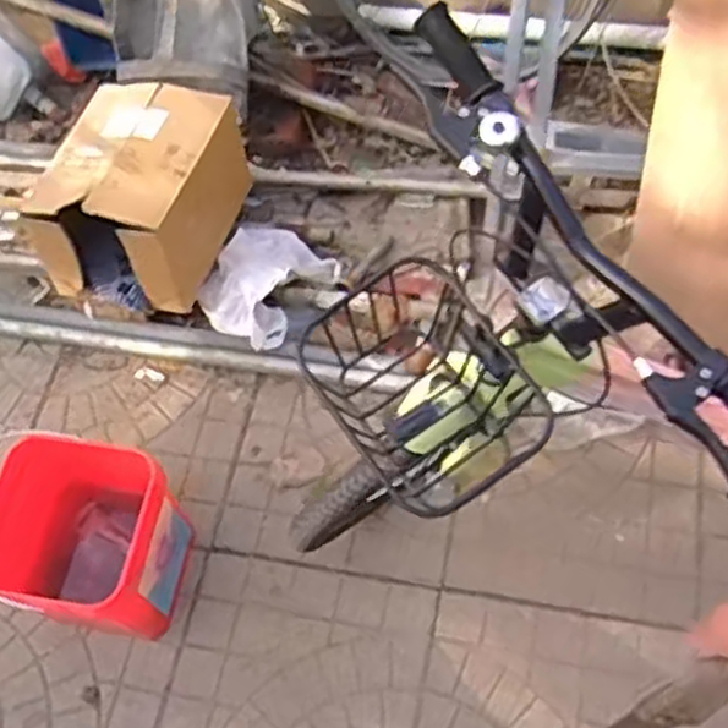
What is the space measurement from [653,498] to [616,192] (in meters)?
0.57

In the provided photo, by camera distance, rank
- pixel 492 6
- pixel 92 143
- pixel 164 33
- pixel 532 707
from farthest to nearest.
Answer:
1. pixel 492 6
2. pixel 164 33
3. pixel 92 143
4. pixel 532 707

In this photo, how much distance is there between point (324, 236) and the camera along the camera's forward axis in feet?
5.76

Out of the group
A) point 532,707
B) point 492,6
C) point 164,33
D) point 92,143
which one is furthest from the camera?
point 492,6

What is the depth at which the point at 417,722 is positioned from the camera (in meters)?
1.35

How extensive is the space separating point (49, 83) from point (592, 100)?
116.8 cm

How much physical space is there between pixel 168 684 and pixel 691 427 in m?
1.00

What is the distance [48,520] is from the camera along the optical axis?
1.38 m

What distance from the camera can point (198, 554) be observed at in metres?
1.50

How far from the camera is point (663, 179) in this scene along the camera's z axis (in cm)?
136.0

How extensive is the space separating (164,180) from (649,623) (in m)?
1.04

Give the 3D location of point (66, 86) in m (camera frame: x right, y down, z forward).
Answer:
(-0.656, -0.612, 2.007)

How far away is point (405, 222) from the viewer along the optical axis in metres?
1.78

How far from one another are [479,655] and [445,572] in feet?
0.45

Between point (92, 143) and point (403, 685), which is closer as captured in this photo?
point (403, 685)

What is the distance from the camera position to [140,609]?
135.2 centimetres

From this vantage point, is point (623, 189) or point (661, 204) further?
point (623, 189)

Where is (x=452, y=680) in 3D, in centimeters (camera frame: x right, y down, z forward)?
(13.4, 48.1, 137.9)

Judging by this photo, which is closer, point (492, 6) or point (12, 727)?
point (12, 727)

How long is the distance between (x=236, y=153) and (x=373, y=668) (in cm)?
96.7

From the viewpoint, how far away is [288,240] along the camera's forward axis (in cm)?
171.9

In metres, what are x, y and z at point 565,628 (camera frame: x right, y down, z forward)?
(0.313, 0.410, 1.412)

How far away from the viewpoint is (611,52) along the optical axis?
1.90 metres
